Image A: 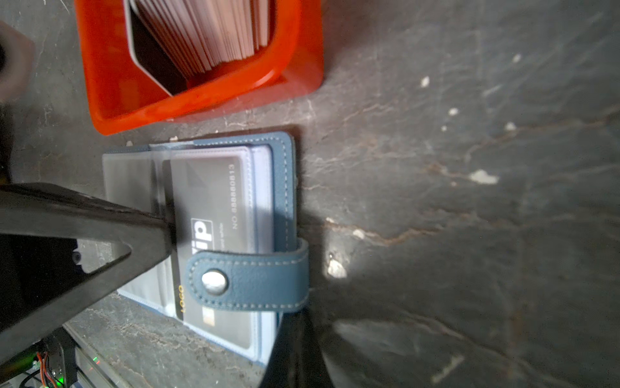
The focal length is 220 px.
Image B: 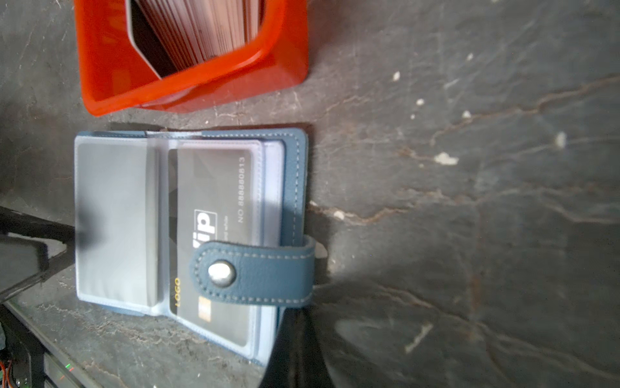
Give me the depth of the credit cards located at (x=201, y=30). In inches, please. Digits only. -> 3.4
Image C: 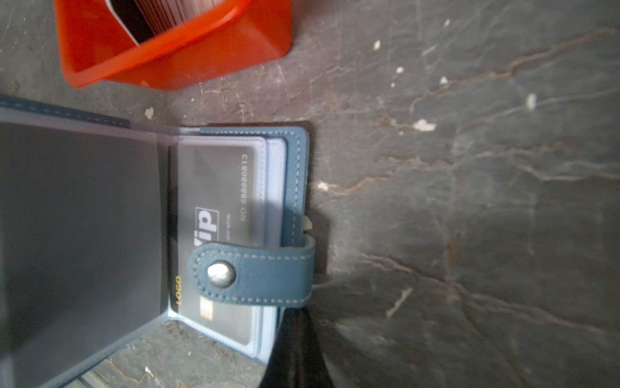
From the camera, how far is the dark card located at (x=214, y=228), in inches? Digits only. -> 4.1
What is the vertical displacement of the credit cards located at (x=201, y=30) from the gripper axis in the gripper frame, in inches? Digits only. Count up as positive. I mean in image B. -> 4.1
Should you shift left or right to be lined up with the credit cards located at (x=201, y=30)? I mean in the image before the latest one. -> left
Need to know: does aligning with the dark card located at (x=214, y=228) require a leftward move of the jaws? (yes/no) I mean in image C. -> yes
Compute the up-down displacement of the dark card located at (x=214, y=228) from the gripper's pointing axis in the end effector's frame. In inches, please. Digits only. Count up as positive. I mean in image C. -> 1.1
